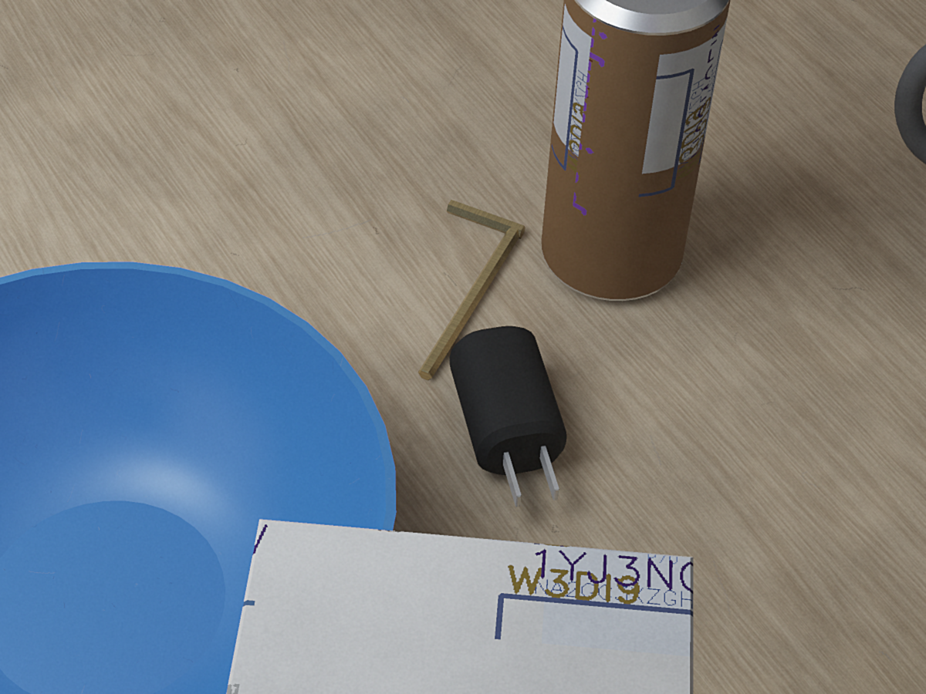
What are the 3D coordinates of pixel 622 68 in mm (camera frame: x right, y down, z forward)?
(51, -89, 566)

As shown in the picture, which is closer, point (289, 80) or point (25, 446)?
point (25, 446)

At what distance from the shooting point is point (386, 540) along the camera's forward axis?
0.39 metres

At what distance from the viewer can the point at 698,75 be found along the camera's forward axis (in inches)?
22.61

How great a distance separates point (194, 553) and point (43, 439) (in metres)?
0.07

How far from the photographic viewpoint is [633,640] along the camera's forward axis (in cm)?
37.7

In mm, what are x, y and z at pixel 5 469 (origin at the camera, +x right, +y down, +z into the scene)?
(-150, 40, 583)

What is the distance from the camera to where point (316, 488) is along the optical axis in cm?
56.4

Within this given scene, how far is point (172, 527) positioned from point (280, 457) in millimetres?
43

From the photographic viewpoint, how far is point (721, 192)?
69.3 cm

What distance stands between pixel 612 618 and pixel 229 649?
7.95 inches

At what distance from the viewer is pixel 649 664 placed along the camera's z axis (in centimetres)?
37.4

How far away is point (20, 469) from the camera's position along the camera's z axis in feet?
1.92

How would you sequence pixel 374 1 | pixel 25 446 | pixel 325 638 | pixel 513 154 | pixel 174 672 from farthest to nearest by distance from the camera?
pixel 374 1, pixel 513 154, pixel 25 446, pixel 174 672, pixel 325 638

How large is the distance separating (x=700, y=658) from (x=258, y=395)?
0.16 m

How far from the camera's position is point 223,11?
0.75m

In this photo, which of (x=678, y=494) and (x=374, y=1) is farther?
(x=374, y=1)

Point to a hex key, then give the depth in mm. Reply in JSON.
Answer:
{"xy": [480, 283], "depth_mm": 652}
